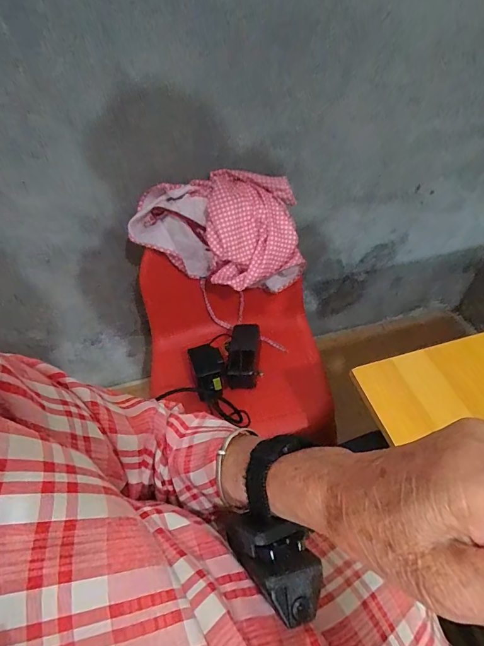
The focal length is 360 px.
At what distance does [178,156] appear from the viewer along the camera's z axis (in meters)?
0.735

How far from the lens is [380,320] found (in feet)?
3.736

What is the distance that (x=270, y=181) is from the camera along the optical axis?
0.657 m

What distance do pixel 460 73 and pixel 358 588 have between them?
789 millimetres

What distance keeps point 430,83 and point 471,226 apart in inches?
16.45

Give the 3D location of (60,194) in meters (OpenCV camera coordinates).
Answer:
(-0.329, -0.233, 0.659)

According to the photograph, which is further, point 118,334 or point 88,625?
point 118,334

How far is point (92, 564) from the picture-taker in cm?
14.6

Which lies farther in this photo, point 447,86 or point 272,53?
point 447,86

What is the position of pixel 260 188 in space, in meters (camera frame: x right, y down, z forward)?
(0.034, -0.247, 0.668)

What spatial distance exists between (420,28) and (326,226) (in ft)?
1.214

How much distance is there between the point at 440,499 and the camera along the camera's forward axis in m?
0.124

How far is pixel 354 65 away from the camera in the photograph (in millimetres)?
614

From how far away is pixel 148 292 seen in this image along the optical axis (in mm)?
730

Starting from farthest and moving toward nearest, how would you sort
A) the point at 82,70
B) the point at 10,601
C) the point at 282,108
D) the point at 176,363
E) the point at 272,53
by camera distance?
the point at 176,363
the point at 282,108
the point at 272,53
the point at 82,70
the point at 10,601

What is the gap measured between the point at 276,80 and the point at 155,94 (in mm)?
200

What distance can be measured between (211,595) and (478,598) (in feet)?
0.386

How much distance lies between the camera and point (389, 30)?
0.588 m

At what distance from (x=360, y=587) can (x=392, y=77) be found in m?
0.752

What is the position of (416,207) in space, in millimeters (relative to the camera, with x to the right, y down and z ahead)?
(411, -271, 856)

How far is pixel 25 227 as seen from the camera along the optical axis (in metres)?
0.684

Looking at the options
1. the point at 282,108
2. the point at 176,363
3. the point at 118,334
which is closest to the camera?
the point at 282,108

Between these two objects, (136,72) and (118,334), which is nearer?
(136,72)
